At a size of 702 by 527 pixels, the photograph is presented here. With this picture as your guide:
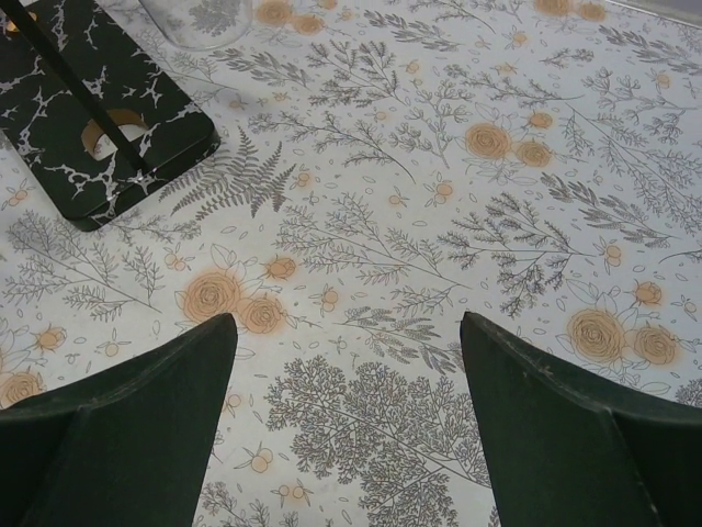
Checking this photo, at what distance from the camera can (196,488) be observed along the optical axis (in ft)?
0.373

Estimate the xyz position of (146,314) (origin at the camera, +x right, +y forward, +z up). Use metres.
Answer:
(-0.151, 0.315, -0.034)

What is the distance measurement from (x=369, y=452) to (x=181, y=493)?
0.629 feet

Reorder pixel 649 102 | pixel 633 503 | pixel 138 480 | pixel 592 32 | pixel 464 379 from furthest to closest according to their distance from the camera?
pixel 592 32
pixel 649 102
pixel 464 379
pixel 138 480
pixel 633 503

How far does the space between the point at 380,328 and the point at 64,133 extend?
0.311m

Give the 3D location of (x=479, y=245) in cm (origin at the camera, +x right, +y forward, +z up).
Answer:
(10.0, 33.4, 1.8)

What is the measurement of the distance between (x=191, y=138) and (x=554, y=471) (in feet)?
1.165

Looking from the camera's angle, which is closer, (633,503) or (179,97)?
(633,503)

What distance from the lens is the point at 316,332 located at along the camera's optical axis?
308 millimetres

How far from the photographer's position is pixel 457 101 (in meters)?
0.393

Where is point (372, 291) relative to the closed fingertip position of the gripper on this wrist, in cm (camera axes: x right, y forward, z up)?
(1.7, 17.1, 0.2)

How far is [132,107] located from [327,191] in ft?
0.616

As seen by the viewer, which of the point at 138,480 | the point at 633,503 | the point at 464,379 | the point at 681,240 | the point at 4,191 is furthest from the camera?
the point at 4,191

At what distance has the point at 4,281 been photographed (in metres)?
0.327

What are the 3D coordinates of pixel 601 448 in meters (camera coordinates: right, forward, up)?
(0.039, 0.066, -0.028)

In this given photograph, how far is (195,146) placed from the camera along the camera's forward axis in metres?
0.355

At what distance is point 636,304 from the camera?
12.32 inches

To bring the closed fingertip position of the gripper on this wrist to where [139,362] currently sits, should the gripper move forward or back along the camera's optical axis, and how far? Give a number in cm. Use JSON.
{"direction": "back", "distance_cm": 5.1}

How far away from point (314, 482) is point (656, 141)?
0.394 m

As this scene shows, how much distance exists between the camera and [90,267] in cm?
33.1

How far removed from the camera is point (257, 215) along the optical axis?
13.68 inches

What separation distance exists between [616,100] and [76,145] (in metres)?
0.477

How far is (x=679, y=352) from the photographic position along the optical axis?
0.298m

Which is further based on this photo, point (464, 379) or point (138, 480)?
point (464, 379)

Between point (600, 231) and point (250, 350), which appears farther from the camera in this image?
point (600, 231)

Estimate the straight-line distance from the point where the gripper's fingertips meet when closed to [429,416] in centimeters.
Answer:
16.5

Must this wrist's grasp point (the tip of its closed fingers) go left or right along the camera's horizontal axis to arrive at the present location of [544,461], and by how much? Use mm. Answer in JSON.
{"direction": "right", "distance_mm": 40}
